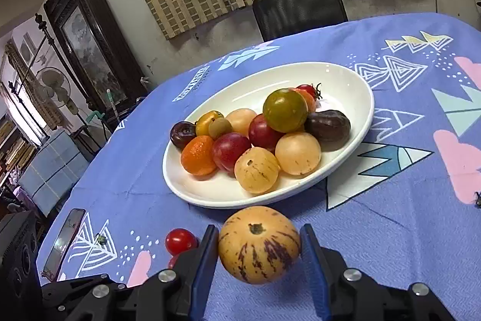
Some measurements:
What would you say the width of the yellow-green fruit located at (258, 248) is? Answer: The true width of the yellow-green fruit located at (258, 248) is 41 millimetres.
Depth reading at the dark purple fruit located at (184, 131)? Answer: The distance between the lens and the dark purple fruit located at (184, 131) is 293 millimetres.
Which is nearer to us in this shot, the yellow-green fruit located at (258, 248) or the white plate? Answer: Of the yellow-green fruit located at (258, 248) and the white plate, the camera is closer to the yellow-green fruit.
